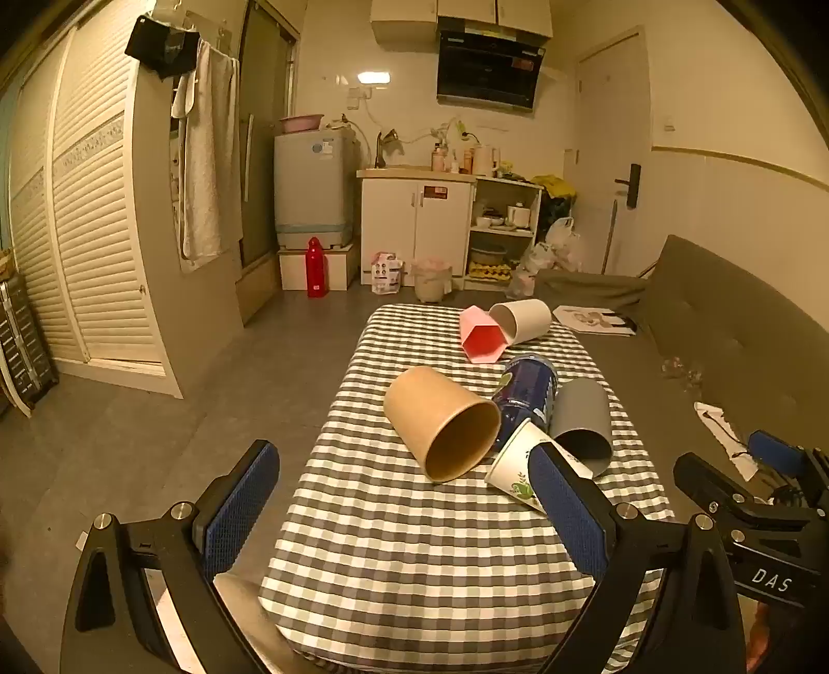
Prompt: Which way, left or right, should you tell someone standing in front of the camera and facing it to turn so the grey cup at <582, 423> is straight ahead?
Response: Left

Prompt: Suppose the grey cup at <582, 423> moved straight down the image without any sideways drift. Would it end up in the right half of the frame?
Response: Yes

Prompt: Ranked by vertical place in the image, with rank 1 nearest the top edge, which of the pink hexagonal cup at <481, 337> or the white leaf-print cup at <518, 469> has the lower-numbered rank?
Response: The pink hexagonal cup

